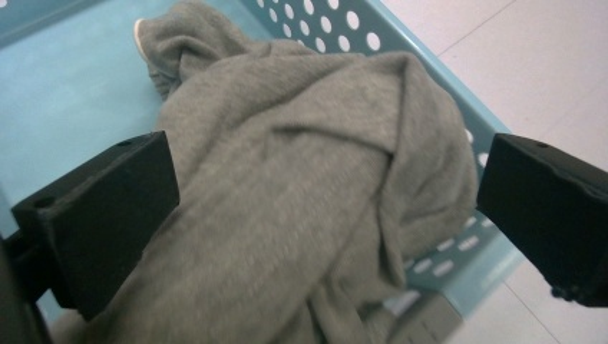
How far is it from the spot at column 529, row 283 over to the spot at column 374, row 300? (in centimetres) Answer: 14.3cm
What is the depth value of the spot at column 529, row 283? (in centimetres) Answer: 18.6cm
Please tell me the depth of the spot at column 359, row 29 as seen from the camera. (in centimetres) Answer: 14.8cm
How far is the spot at column 559, row 135 from where the picture was taken? (in centimetres) Answer: 21.9cm
How far away does the spot at column 111, row 175 sit from the point where this was shot? (in centimetres) Answer: 6.2cm
I'm checking: the spot at column 89, row 102 further than 30cm from the camera? Yes or no? Answer: no
Guess how far the spot at column 374, row 300 is from the lens. (in centimetres) Answer: 10.2cm
